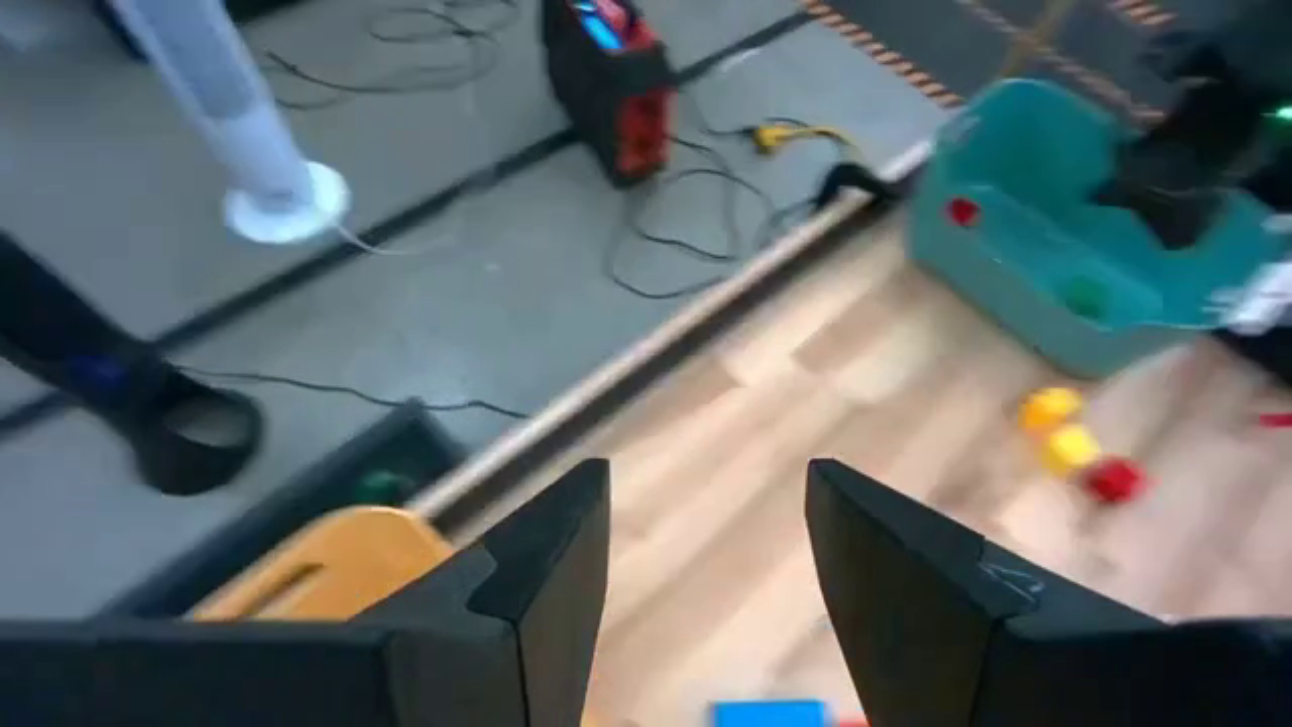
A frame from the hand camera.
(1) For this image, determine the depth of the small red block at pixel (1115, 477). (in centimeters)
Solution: 52.4 cm
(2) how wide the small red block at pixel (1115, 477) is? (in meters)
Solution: 0.040 m
